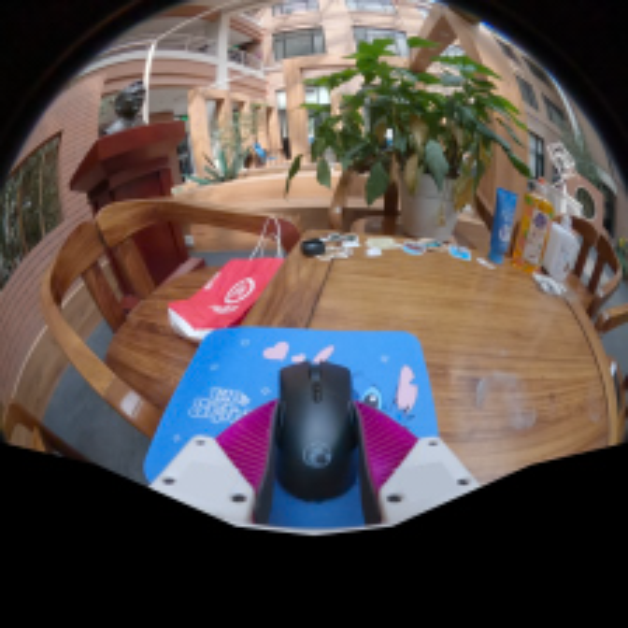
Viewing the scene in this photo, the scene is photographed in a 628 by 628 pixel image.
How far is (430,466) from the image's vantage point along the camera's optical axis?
77 mm

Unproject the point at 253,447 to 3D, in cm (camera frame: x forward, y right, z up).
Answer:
(9.9, -2.8, -6.2)

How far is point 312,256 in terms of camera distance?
0.42m

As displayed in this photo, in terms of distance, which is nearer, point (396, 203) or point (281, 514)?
point (281, 514)

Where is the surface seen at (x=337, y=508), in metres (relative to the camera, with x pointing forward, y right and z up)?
(0.133, 0.017, -0.140)

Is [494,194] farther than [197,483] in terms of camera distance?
Yes

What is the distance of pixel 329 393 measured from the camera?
0.14m

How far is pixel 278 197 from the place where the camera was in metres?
1.79

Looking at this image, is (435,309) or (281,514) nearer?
(281,514)

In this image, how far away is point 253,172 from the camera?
283.6cm

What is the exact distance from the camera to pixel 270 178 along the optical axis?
1.75 meters

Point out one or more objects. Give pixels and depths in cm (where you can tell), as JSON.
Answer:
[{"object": "blue patterned mouse mat", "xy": [211, 407], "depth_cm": 20.3}, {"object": "black computer mouse", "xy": [315, 427], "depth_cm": 12.5}, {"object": "wooden table", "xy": [478, 351], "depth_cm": 23.7}, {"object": "wooden chair", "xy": [99, 267]}, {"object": "blue box", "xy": [508, 225], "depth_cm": 34.8}, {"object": "potted plant", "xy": [416, 127], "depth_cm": 56.8}]

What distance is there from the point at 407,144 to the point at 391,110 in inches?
5.55

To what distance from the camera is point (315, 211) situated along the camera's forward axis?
1425 mm

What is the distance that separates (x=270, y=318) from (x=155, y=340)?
0.43m

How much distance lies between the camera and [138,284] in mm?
678

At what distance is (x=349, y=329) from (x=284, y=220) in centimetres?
46.3

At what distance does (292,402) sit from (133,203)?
86.4 cm
